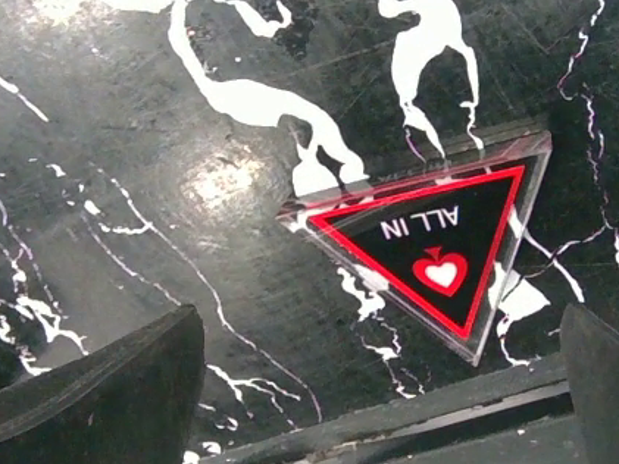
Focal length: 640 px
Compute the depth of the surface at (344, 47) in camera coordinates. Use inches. 5.8
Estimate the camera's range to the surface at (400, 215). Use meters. 0.159
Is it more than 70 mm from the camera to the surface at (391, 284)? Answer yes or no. Yes
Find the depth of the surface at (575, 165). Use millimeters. 146
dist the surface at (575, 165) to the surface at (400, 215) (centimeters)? 4.4
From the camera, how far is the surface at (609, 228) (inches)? 6.0
